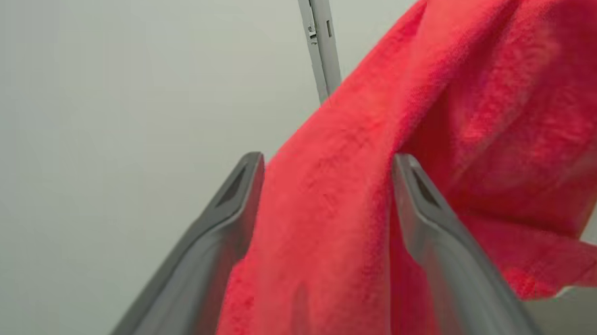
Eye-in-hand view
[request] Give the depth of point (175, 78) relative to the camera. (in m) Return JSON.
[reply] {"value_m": 0.510}
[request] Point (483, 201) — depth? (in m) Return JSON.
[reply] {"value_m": 0.136}
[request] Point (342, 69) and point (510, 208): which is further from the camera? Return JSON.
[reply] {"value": "point (342, 69)"}
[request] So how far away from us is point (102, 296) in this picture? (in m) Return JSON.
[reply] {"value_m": 0.526}
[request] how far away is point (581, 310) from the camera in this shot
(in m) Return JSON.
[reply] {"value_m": 0.368}
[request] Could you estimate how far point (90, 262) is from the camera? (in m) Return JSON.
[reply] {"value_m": 0.501}
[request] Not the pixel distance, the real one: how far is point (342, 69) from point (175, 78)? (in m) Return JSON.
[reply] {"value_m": 0.380}
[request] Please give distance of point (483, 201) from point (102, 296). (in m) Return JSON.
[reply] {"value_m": 0.572}
